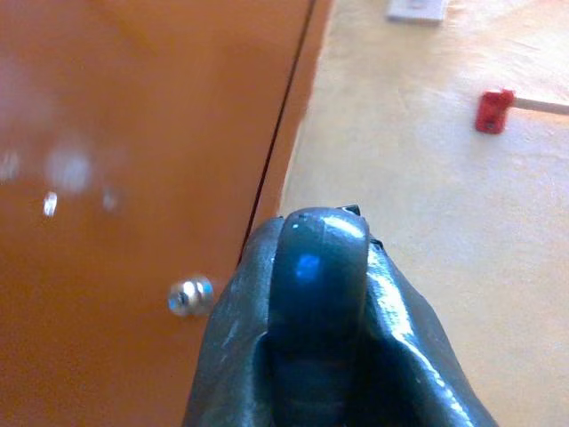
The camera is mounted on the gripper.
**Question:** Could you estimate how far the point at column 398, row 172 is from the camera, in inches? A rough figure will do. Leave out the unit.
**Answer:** 22

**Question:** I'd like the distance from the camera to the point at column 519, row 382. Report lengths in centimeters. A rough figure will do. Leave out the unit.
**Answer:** 47

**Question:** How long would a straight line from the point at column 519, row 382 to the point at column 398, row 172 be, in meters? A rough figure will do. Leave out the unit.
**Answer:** 0.32

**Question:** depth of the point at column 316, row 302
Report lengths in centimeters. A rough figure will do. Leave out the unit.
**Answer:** 6

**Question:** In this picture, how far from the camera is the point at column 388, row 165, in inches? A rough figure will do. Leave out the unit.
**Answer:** 22

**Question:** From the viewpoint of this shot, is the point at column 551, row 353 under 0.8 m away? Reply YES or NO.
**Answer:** YES

